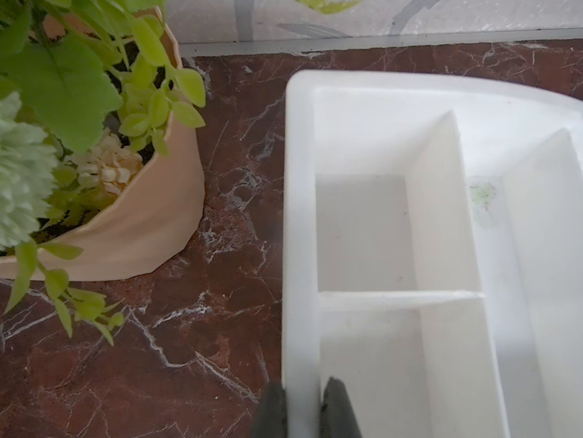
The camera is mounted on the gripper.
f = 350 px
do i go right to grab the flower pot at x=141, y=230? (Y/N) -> N
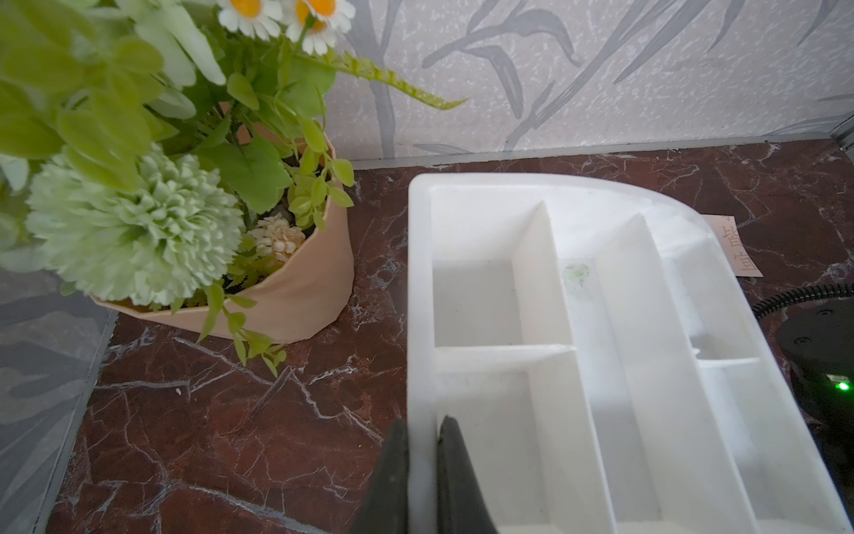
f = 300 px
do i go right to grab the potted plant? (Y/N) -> N
